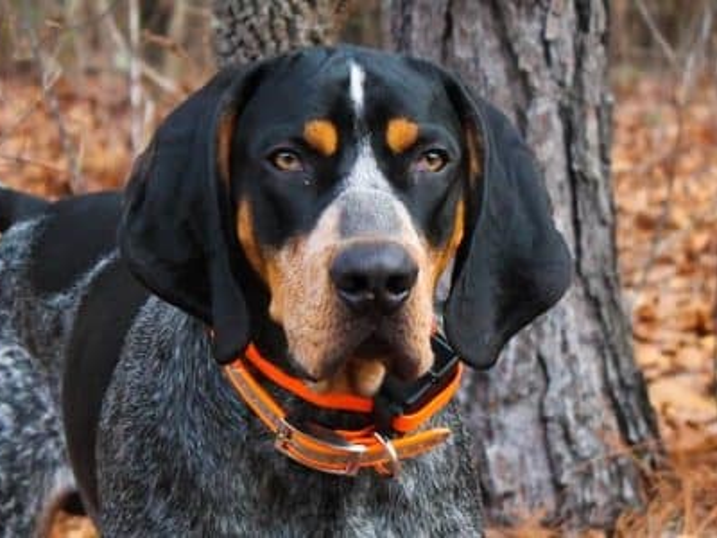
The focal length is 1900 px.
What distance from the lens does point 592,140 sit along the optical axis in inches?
184

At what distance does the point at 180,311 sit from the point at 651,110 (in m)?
11.3

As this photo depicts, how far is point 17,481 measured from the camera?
4.32m

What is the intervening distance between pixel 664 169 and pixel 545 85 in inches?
236

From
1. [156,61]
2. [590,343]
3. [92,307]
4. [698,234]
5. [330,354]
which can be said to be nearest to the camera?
[330,354]

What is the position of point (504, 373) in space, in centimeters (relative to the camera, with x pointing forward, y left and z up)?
(470, -36, -26)

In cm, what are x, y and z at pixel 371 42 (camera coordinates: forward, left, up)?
(1218, -8, 145)

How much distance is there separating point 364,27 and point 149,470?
722 centimetres

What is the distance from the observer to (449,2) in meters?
4.55

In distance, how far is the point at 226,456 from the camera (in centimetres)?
317

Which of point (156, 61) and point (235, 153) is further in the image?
point (156, 61)

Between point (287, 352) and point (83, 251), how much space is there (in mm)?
1396

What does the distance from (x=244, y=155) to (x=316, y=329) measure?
1.07 ft

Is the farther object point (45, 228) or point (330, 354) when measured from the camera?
point (45, 228)

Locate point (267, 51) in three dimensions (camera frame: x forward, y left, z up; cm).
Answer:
(452, 22, 52)

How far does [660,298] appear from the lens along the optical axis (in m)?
7.91

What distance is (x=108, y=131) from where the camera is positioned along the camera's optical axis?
10410 mm

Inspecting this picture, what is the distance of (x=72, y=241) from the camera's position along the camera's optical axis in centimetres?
435

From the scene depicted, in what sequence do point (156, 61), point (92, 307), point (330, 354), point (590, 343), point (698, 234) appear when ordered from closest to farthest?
point (330, 354) → point (92, 307) → point (590, 343) → point (698, 234) → point (156, 61)

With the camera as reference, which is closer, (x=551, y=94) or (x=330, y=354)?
(x=330, y=354)

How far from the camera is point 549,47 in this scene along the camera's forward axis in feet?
15.0

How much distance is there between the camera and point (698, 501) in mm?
4853

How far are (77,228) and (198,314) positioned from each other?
1.46m
